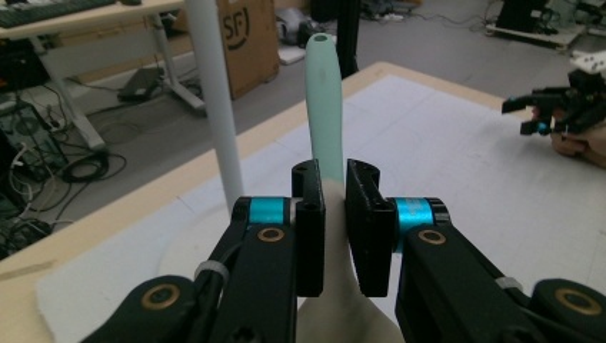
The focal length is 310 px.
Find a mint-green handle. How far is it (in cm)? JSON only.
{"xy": [322, 75], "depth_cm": 13.0}
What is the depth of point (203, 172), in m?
0.526
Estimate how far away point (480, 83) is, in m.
2.077
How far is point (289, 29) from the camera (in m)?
2.474
